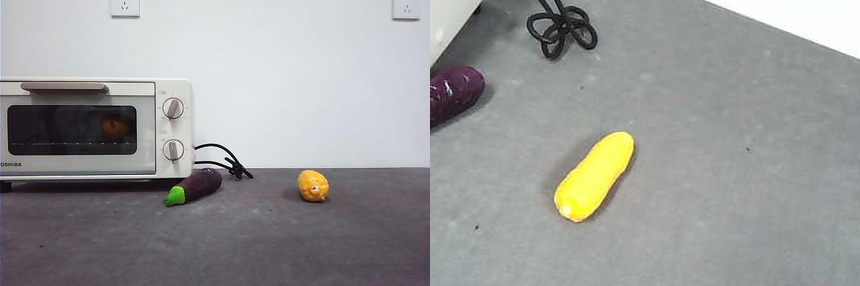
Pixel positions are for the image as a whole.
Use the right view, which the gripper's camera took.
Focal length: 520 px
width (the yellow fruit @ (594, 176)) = 4.2 cm
